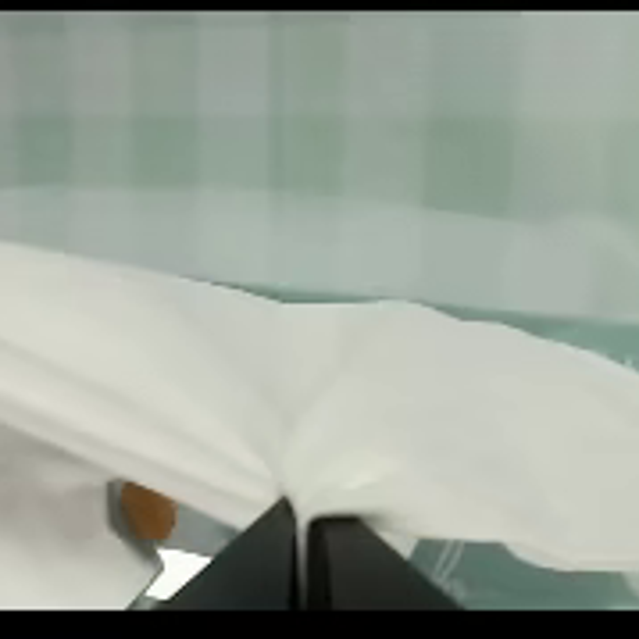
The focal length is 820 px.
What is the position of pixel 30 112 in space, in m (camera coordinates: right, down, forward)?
(-0.162, -0.116, 0.460)

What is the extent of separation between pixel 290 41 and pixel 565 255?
0.537 ft

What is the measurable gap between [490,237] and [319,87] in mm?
109

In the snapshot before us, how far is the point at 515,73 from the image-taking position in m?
0.362

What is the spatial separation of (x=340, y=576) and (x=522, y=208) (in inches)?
10.27

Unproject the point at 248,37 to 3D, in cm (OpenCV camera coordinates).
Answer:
(-3.5, -13.7, 40.4)

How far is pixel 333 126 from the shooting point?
1.302 ft

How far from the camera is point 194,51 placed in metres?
0.416

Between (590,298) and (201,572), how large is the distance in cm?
27.1

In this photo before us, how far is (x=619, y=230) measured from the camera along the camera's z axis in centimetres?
35.9

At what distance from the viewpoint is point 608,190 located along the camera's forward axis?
357 millimetres

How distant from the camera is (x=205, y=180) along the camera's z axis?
1.404 ft

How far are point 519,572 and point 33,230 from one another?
12.91 inches

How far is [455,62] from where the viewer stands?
371 mm

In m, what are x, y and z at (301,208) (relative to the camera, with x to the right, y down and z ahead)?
(-0.009, -0.055, 0.411)

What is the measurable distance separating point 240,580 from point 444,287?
0.269 metres

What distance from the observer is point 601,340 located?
0.370m

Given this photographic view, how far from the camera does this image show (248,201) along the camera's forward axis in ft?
1.382
